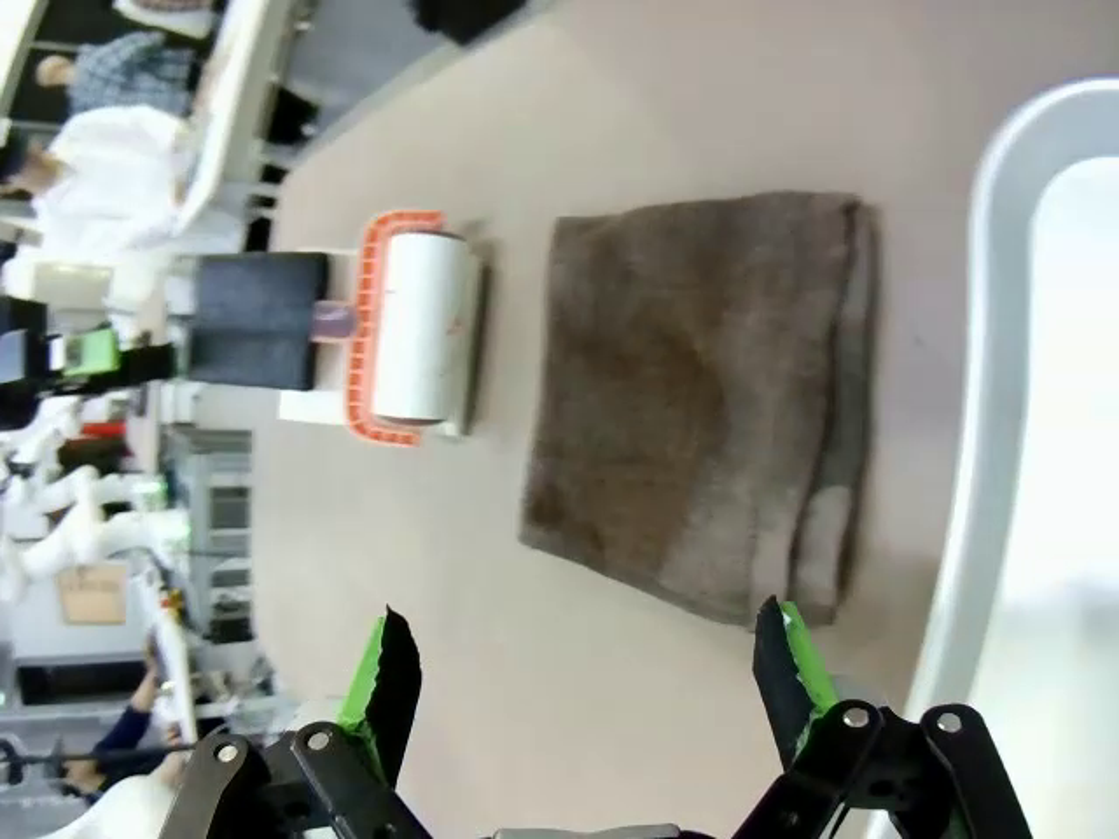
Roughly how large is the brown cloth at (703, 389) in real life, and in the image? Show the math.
Actual span ≈ 16.0 cm
Endpoints: (679, 604), (725, 201)
Span in the image = √((725 - 679)² + (604 - 201)²) = 406 px
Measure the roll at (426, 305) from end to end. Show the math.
Actual span ≈ 10.5 cm
Endpoints: (415, 423), (434, 233)
Span in the image = √((434 - 415)² + (423 - 233)²) = 191 px
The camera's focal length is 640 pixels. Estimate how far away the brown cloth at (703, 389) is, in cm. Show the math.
Distance from the camera = focal length × actual span / span in the image = 640 × 16.0 / 406 = 25.2 cm
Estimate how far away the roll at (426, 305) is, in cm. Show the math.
Distance from the camera = focal length × actual span / span in the image = 640 × 10.5 / 191 = 35.2 cm
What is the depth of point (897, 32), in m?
0.185
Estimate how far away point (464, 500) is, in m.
0.382
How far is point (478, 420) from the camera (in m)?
0.373
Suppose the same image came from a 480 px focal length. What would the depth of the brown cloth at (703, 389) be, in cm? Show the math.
Distance from the camera = focal length × actual span / span in the image = 480 × 16.0 / 406 = 18.9 cm
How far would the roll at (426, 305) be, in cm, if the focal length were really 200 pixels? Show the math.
Distance from the camera = focal length × actual span / span in the image = 200 × 10.5 / 191 = 11.0 cm
